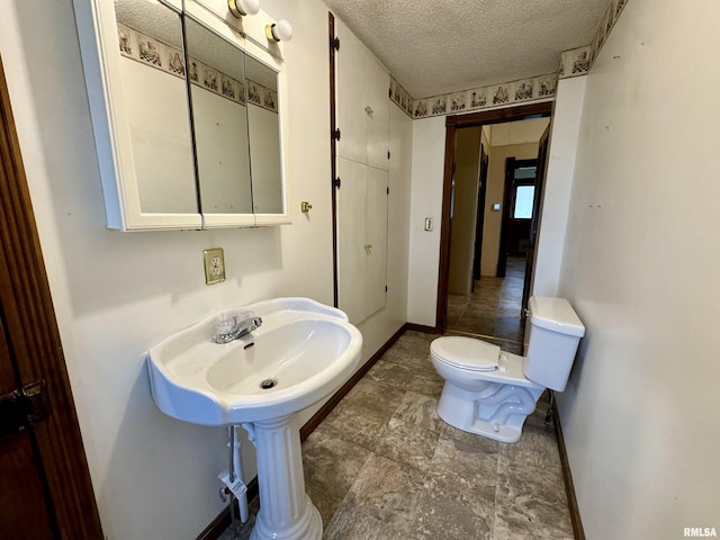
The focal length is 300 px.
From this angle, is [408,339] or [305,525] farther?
[408,339]

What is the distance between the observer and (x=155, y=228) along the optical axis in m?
0.80

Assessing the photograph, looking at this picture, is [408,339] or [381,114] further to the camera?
[408,339]

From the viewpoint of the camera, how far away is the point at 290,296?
4.86ft

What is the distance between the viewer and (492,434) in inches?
67.8

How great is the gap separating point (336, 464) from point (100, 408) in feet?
3.67

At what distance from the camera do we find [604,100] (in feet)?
4.71

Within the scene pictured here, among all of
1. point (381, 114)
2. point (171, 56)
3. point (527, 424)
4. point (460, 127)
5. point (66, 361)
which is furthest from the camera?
point (460, 127)

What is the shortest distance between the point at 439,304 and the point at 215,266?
7.87 ft

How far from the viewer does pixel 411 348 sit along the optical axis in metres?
2.83

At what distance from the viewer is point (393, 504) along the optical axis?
4.31 ft

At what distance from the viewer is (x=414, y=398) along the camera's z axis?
6.79ft

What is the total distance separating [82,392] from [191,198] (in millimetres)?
598

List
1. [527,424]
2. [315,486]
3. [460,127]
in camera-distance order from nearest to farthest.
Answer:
1. [315,486]
2. [527,424]
3. [460,127]

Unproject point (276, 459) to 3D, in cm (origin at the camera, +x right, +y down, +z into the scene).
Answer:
(-29, 65, 102)

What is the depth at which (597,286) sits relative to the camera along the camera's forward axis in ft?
4.15

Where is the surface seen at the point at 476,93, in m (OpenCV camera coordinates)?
(0.99, -1.50, 2.52)

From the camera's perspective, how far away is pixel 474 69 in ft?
7.05

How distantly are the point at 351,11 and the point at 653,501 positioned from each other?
224 cm

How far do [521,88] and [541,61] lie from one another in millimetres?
322

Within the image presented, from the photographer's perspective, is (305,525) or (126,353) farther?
(305,525)

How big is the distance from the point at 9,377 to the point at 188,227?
1.63ft

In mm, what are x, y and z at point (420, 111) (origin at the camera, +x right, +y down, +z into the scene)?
(564, -1481, 2771)
